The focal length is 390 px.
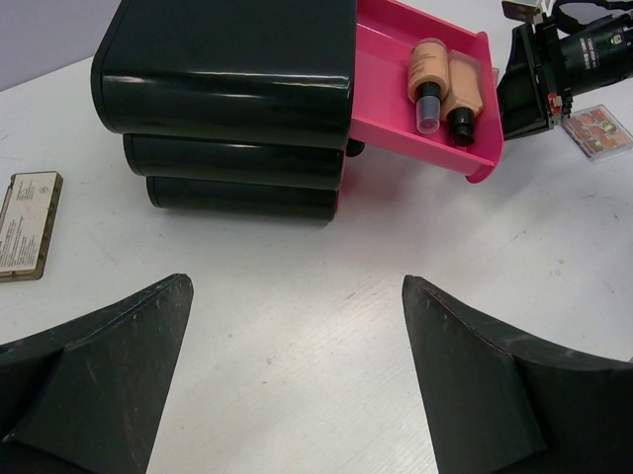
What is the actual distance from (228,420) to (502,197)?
0.38 meters

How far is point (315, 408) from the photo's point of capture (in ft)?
1.14

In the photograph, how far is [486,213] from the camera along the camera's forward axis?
1.456 feet

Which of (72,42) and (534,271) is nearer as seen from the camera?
(534,271)

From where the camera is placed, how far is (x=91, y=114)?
49.3 cm

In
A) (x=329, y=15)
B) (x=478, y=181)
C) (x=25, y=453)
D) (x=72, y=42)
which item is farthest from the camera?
(x=72, y=42)

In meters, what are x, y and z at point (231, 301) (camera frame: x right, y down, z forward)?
(-0.077, 0.061, 0.389)

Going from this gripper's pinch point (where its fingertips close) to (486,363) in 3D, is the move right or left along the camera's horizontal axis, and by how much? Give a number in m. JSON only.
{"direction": "right", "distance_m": 0.042}

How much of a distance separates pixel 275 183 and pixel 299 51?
0.372 feet

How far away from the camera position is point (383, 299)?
0.40 m

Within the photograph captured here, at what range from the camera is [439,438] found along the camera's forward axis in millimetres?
109

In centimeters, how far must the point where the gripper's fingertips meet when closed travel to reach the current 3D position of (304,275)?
25.6

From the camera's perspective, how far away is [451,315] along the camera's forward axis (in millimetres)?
100

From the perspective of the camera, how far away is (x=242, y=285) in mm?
397

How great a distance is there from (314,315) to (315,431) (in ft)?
0.34

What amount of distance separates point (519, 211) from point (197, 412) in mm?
404

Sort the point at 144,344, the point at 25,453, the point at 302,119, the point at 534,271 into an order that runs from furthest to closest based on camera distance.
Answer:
the point at 534,271, the point at 302,119, the point at 144,344, the point at 25,453

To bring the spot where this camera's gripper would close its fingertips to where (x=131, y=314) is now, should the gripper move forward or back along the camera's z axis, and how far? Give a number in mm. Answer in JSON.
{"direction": "back", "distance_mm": 48}

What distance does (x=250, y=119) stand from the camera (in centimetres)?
29.1

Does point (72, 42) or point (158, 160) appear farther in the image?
point (72, 42)

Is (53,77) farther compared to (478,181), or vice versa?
(53,77)

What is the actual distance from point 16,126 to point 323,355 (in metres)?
0.47

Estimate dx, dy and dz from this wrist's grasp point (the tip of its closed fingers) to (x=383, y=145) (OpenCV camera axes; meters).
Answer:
(0.065, -0.094, 0.165)

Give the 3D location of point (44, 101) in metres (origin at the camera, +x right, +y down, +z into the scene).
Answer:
(-0.345, -0.182, 0.500)

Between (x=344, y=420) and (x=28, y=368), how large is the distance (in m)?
0.32

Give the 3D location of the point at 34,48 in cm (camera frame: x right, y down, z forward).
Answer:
(-35.4, -24.7, 49.4)

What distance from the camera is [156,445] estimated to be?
33.0cm
